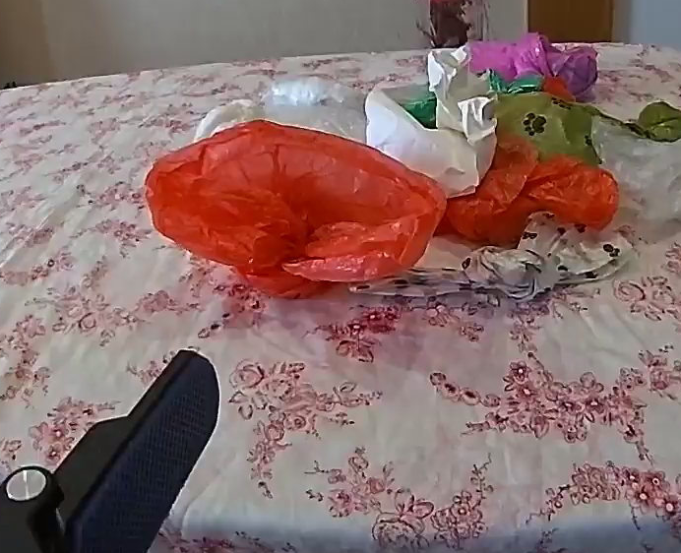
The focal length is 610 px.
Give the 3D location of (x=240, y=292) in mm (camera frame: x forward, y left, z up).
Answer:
(345, 57, -10)

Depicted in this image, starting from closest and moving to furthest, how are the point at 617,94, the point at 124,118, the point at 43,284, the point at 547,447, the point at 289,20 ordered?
the point at 547,447, the point at 43,284, the point at 617,94, the point at 124,118, the point at 289,20

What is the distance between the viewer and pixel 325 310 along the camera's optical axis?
323 millimetres

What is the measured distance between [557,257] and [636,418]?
109 mm

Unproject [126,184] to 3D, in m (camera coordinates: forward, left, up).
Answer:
(0.477, 0.179, 0.069)

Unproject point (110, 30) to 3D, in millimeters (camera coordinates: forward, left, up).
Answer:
(1149, 509, 489)

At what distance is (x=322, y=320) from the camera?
0.317 m

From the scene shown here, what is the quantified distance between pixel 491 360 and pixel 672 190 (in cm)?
16.2

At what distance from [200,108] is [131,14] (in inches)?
27.27

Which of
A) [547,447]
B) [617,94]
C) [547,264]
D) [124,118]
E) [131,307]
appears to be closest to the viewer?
[547,447]

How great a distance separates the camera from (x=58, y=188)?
489 millimetres

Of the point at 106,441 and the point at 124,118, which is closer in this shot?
the point at 106,441

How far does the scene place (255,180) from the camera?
0.321 m

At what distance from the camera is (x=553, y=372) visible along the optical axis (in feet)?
0.865

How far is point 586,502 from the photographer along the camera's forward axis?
0.680 feet

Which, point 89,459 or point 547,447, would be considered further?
point 547,447

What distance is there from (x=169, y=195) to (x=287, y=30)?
899mm

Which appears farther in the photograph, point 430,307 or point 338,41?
point 338,41

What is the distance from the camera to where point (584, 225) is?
33.0cm

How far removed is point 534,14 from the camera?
98.4cm

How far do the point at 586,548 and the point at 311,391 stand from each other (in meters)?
0.137

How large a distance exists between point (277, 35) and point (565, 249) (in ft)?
3.084

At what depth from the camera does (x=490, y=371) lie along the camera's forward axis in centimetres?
27.2
